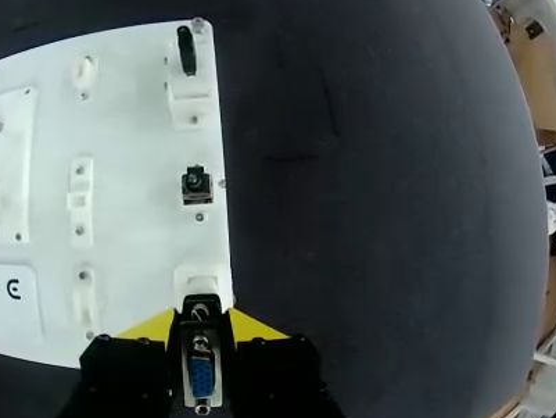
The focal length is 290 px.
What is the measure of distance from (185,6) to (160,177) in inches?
5.95

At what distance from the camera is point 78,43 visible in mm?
162

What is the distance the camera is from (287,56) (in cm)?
20.9

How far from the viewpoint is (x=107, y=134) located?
16.5cm

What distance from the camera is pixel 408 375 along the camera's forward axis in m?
0.22

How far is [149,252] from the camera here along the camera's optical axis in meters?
0.17

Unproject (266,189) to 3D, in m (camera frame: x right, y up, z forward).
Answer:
(-0.007, 0.013, 0.196)

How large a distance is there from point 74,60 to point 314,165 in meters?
0.20

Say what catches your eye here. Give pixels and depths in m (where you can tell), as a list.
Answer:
- white socket block [200, 288]
- multi-pin plug [200, 377]: 0.094 m
- board [133, 160]: 0.168 m
- black plug [187, 53]: 0.140 m

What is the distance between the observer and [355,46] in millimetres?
225

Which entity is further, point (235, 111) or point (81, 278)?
point (235, 111)

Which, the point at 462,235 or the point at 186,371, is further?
the point at 462,235

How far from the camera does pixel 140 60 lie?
0.17 meters

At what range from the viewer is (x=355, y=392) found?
0.667ft

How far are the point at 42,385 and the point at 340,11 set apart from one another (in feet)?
1.35

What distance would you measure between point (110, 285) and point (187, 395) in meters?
0.10

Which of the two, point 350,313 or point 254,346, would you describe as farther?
point 350,313

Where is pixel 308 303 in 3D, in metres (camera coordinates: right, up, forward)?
(0.023, -0.065, 0.198)
